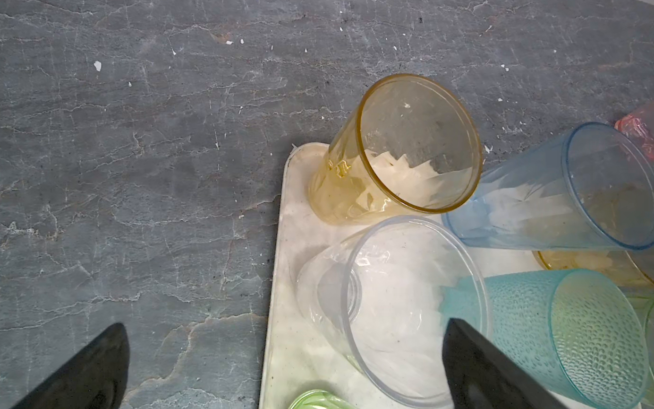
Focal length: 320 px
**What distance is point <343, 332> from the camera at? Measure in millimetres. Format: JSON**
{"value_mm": 162}

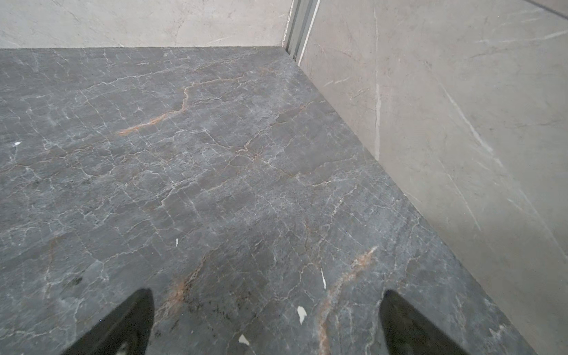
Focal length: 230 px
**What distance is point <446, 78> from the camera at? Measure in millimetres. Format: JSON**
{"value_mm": 290}

